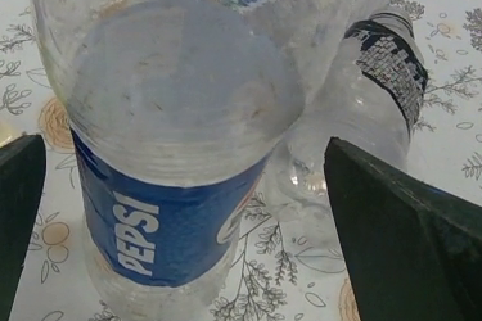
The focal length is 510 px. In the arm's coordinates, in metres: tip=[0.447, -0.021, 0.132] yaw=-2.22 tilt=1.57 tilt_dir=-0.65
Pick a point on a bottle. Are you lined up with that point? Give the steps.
Bottle: pixel (368, 103)
Going straight down, the gripper lands at: (164, 276)
Error right in the picture ≈ 0.089 m
Error up in the picture ≈ 0.063 m
Picture right, in the arm's axes = (cos(yaw), sin(yaw)) = (cos(-2.22), sin(-2.22)) = (-0.605, -0.797)
Picture up, in the arm's axes = (-sin(yaw), cos(yaw)) = (0.797, -0.605)
Move = error right × picture right + error up × picture up = 0.089 × (-0.605, -0.797) + 0.063 × (0.797, -0.605) = (-0.004, -0.109) m
New position = tip + move = (0.447, -0.021) + (-0.004, -0.109) = (0.443, -0.130) m
Length of the move = √((-0.004)² + (-0.109)²) = 0.109 m
Lined up (within 0.02 m)? 0.109 ≥ 0.02, so no
